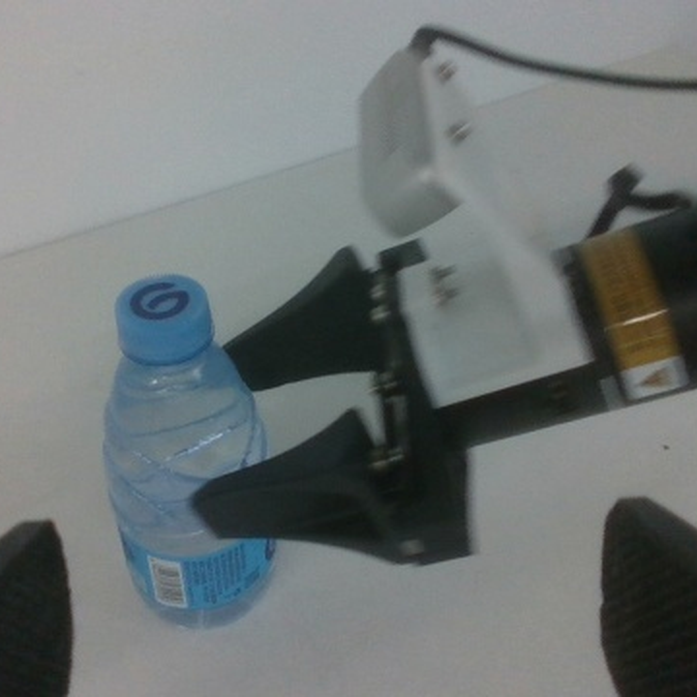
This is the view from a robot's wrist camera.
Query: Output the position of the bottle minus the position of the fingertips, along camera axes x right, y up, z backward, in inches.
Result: (-2.0, 0.1, -7.4)
